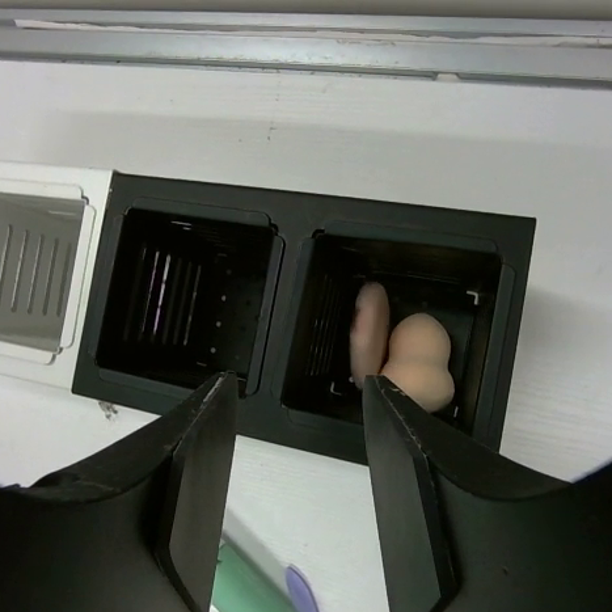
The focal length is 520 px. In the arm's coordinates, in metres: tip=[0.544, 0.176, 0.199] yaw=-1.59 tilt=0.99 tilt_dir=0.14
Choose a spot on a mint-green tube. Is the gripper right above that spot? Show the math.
Mint-green tube: pixel (252, 603)
Where the gripper would land: (360, 379)
Gap right in the image ≈ -0.073 m
Gap up in the image ≈ -0.136 m
Image right, in the arm's axes = (cos(yaw), sin(yaw)) = (cos(-1.59), sin(-1.59)) = (-0.019, -1.000)
Image up, in the arm's axes = (-sin(yaw), cos(yaw)) = (1.000, -0.019)
Move = gap right · image right + gap up · image up = -0.073 · (-0.019, -1.000) + (-0.136) · (1.000, -0.019) = (-0.135, 0.076) m
Target = tip + move = (0.544, 0.176) + (-0.135, 0.076) = (0.409, 0.252) m
Length of the move = √((-0.135)² + 0.076²) = 0.155 m
Lined up (within 0.02 m)? 0.155 ≥ 0.02, so no
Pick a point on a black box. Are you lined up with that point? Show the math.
Black box: pixel (219, 278)
Where the gripper would land: (360, 379)
Gap right in the image ≈ -0.096 m
Gap up in the image ≈ 0.065 m
Image right, in the arm's axes = (cos(yaw), sin(yaw)) = (cos(-1.59), sin(-1.59)) = (-0.019, -1.000)
Image up, in the arm's axes = (-sin(yaw), cos(yaw)) = (1.000, -0.019)
Move = gap right · image right + gap up · image up = -0.096 · (-0.019, -1.000) + 0.065 · (1.000, -0.019) = (0.067, 0.095) m
Target = tip + move = (0.544, 0.176) + (0.067, 0.095) = (0.611, 0.271) m
Length of the move = √(0.067² + 0.095²) = 0.116 m
Lined up (within 0.02 m)? 0.116 ≥ 0.02, so no
